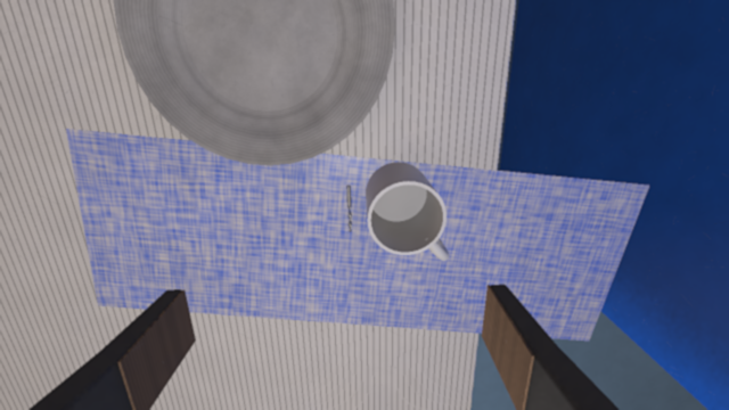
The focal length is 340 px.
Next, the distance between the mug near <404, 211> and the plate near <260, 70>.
20.4 cm
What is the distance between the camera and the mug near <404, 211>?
37.4 cm
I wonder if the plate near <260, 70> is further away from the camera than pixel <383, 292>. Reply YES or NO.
NO
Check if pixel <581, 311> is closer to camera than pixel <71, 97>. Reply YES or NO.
NO
